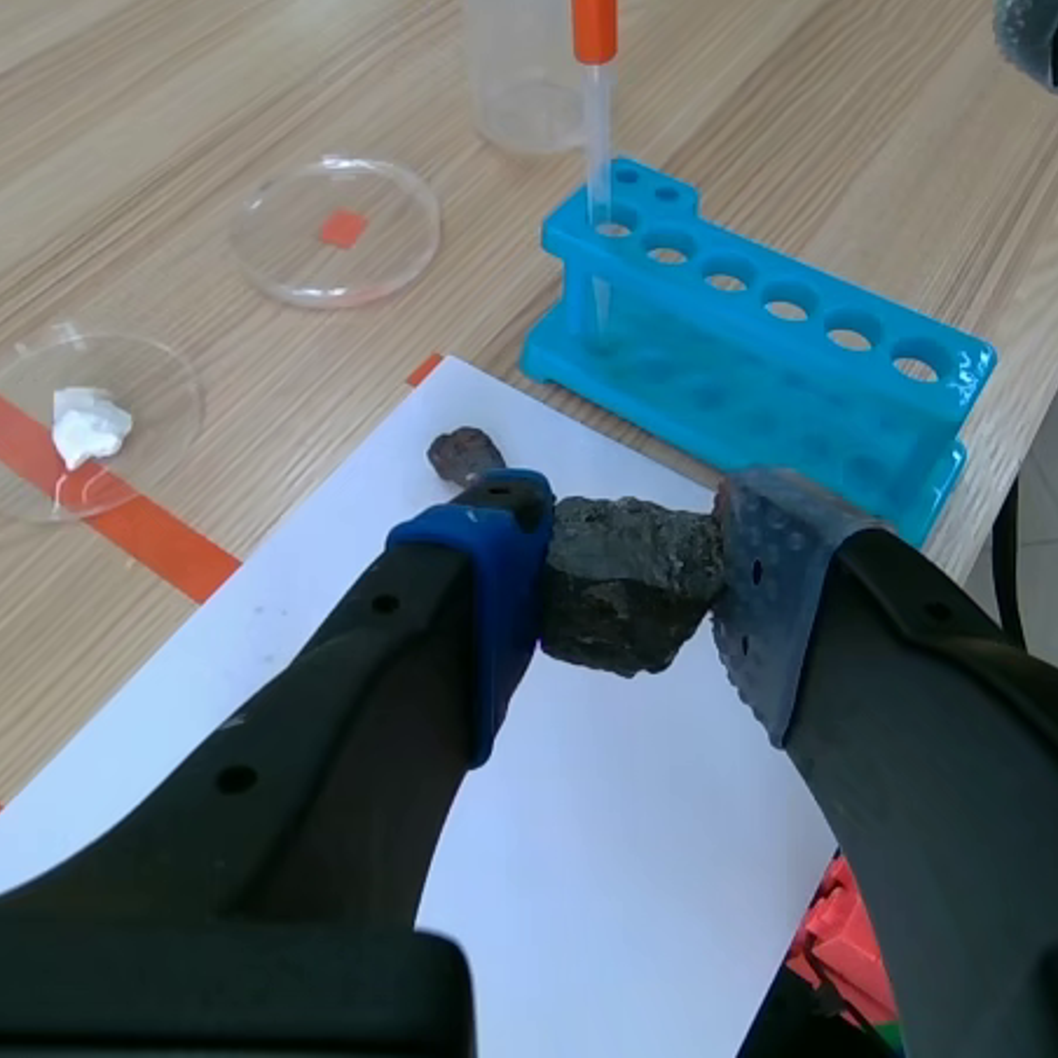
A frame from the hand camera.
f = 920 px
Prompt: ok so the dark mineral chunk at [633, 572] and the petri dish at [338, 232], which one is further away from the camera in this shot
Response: The petri dish.

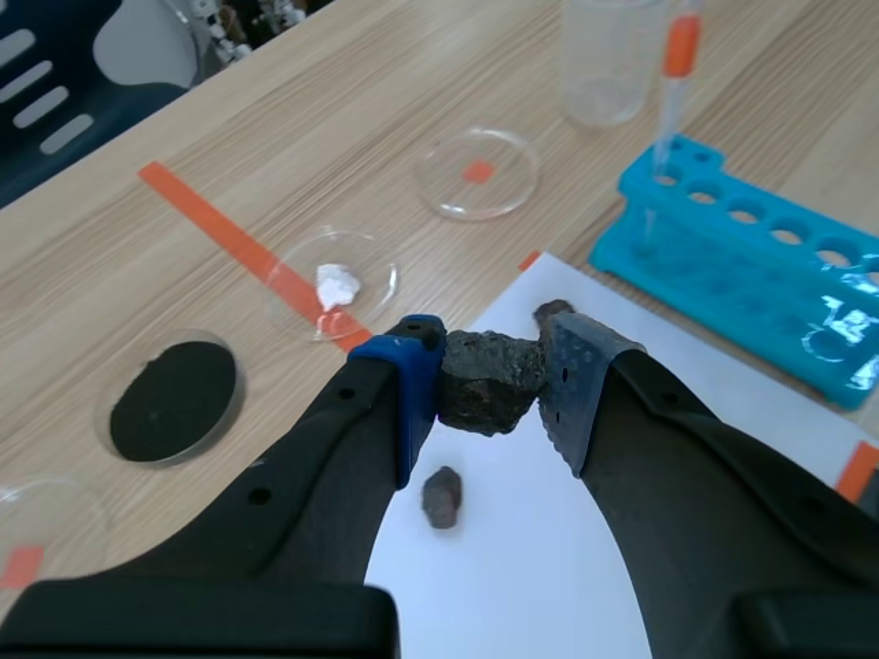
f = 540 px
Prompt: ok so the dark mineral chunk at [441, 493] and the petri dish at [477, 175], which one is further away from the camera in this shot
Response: The petri dish.

